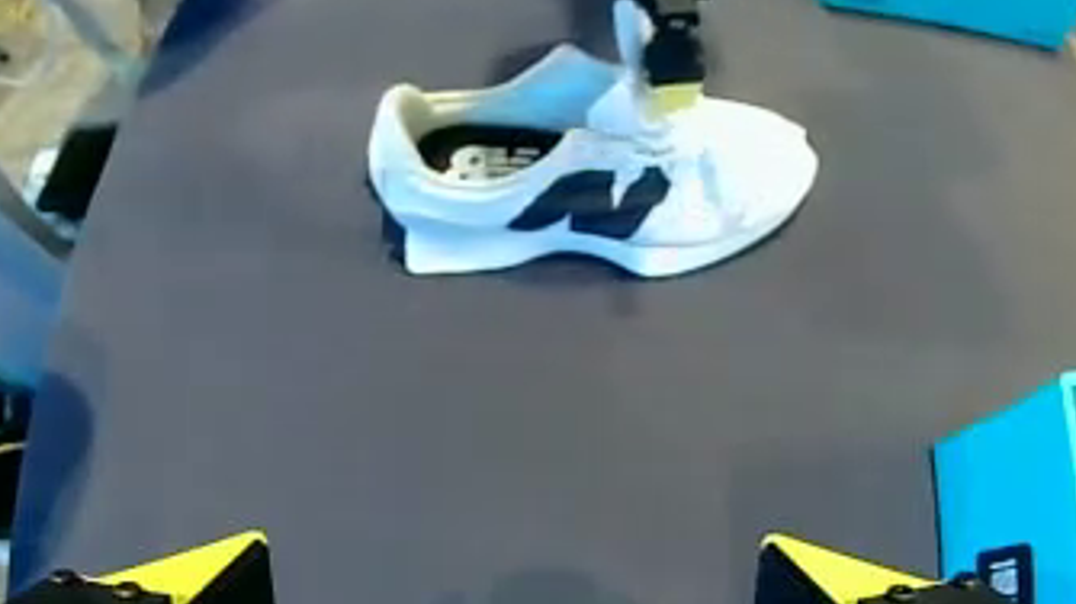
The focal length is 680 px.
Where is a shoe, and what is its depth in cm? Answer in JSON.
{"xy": [554, 162], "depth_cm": 36.6}
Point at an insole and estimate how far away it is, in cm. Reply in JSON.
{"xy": [476, 152], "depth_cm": 42.6}
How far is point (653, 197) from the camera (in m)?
0.399
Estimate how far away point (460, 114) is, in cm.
40.8
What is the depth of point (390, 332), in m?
0.433
